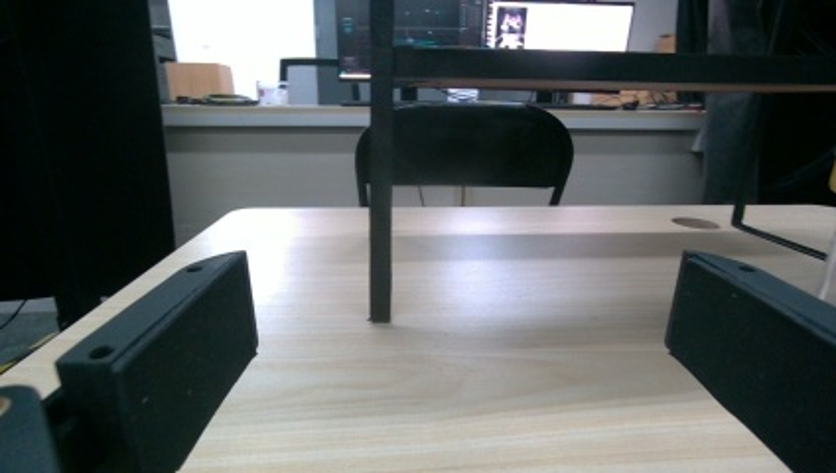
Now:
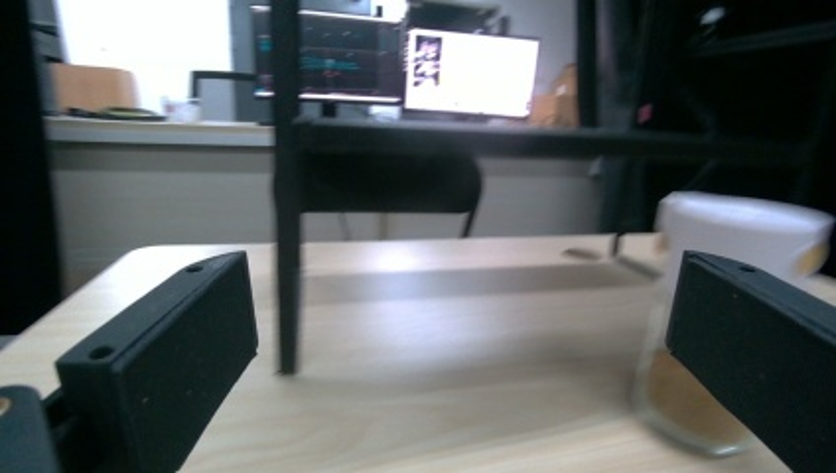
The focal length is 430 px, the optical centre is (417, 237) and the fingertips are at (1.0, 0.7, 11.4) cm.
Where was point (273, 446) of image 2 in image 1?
[369, 387]
